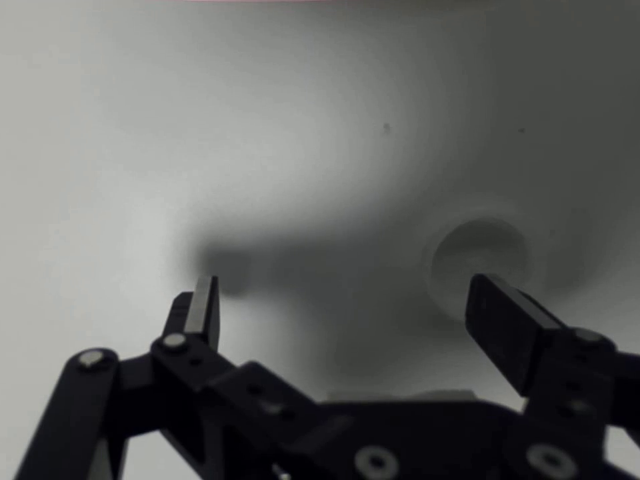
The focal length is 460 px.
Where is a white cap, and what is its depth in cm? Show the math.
Pixel: (481, 249)
Edges: (424, 277), (538, 234)
Span in the image = sqrt((538 - 424)^2 + (277 - 234)^2) = 122 px
True span: about 4.2 cm
Distance from the camera = focal length * true span / span in the image = 460 * 4.2 / 122 = 15.8 cm
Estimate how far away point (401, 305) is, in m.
0.172
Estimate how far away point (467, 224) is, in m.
0.164
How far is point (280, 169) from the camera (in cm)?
16.4
